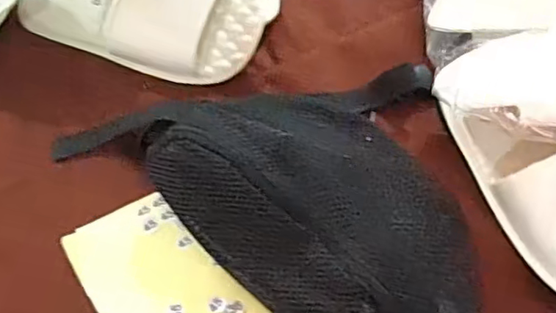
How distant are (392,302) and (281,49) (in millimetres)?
264

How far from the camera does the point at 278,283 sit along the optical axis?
1.319 ft

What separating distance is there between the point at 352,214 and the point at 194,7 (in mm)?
224

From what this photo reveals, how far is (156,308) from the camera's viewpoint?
0.407 meters

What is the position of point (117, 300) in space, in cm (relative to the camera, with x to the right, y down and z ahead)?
(-11.4, 10.3, 41.0)

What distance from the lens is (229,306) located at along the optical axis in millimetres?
408

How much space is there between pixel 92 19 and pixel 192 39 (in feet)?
0.367

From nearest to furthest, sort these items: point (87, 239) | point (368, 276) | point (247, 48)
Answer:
point (368, 276)
point (87, 239)
point (247, 48)

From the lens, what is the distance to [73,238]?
43.9cm

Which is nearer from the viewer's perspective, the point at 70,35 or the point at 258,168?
the point at 258,168

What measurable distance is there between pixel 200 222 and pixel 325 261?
3.88 inches

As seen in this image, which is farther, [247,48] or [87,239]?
[247,48]

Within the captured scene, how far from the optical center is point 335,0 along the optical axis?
58.1 cm

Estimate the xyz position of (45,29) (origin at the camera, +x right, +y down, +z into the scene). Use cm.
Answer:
(-21.6, -11.6, 56.5)

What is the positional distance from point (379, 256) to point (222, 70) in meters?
0.224

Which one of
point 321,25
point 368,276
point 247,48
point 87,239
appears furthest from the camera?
point 321,25

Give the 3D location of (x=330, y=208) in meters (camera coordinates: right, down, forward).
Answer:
(0.037, 0.037, 0.405)

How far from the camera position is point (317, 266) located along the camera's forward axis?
15.50 inches

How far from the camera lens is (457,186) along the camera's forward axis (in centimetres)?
45.5

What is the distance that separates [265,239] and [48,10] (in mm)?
319

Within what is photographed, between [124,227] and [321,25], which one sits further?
[321,25]

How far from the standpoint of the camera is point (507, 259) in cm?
41.3

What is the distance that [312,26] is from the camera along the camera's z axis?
559 millimetres
